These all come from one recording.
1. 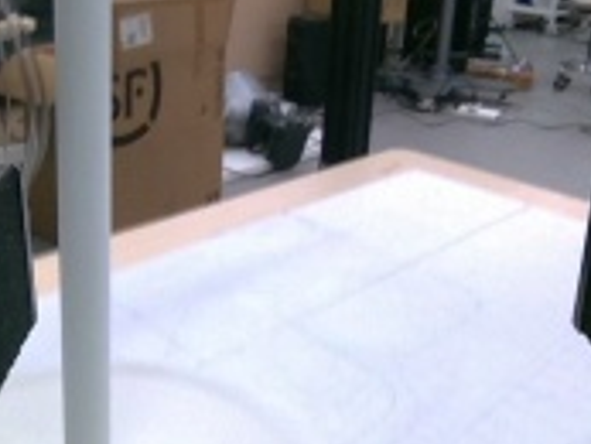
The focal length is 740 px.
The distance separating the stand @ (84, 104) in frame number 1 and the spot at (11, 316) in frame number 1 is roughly 16 cm.
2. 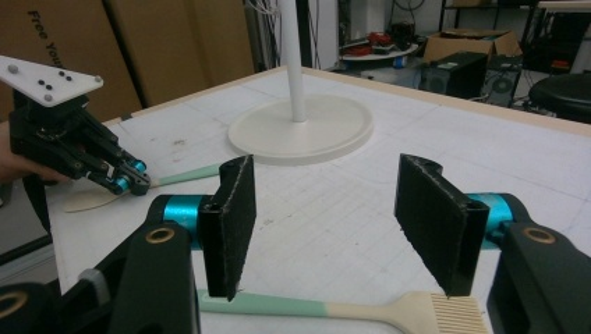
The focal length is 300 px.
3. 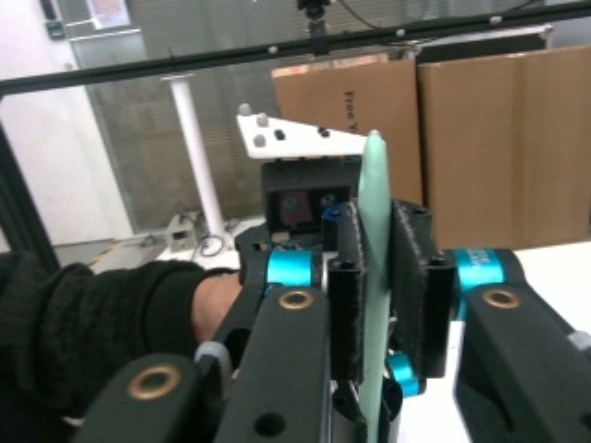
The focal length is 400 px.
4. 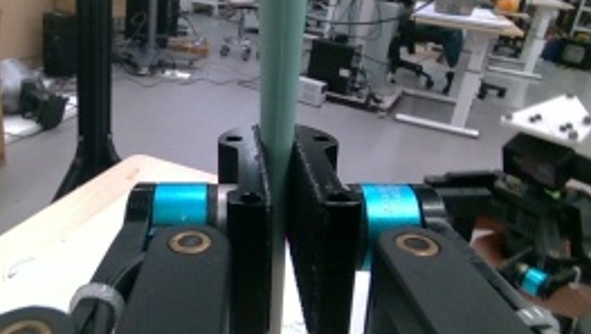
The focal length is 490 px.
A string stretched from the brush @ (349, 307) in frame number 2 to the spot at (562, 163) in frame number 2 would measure 28 cm.
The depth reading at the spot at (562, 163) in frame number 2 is 31 cm.
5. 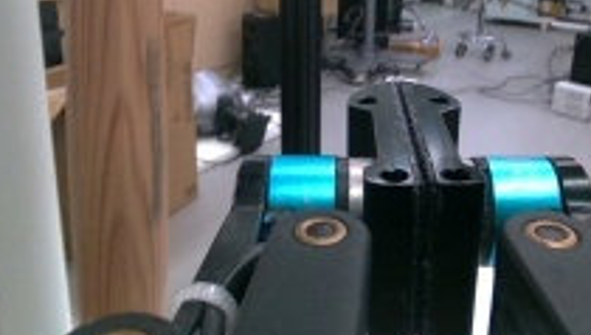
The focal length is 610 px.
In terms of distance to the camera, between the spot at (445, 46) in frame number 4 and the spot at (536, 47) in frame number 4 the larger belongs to the spot at (536, 47) in frame number 4.
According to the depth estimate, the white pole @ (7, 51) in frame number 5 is 15 cm from the camera.
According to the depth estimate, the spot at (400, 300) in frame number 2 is 20 cm from the camera.
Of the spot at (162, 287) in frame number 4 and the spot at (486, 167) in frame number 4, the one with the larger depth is the spot at (486, 167) in frame number 4.
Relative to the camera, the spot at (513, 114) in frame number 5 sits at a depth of 297 cm.
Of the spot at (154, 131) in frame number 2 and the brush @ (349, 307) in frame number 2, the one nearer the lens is the brush @ (349, 307) in frame number 2.
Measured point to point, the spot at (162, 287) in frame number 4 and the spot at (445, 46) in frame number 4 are 397 cm apart.
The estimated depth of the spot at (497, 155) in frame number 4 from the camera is 287 cm.
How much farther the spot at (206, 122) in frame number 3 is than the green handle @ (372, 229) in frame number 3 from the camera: 236 cm.
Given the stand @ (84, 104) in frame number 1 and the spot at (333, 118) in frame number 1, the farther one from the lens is the spot at (333, 118) in frame number 1.
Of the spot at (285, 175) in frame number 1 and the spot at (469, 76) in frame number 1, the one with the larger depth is the spot at (469, 76) in frame number 1.
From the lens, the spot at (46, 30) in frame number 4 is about 287 cm away.
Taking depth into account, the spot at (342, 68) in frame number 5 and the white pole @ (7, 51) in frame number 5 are 346 cm apart.
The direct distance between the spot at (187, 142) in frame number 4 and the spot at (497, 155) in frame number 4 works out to 171 cm.
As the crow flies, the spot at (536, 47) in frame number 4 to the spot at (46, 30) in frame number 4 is 414 cm.
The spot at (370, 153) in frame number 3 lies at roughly 11 cm from the camera.
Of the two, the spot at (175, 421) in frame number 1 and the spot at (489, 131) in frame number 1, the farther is the spot at (489, 131) in frame number 1.
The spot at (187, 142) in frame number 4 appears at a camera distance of 235 cm.
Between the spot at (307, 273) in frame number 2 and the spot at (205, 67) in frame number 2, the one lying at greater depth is the spot at (205, 67) in frame number 2.
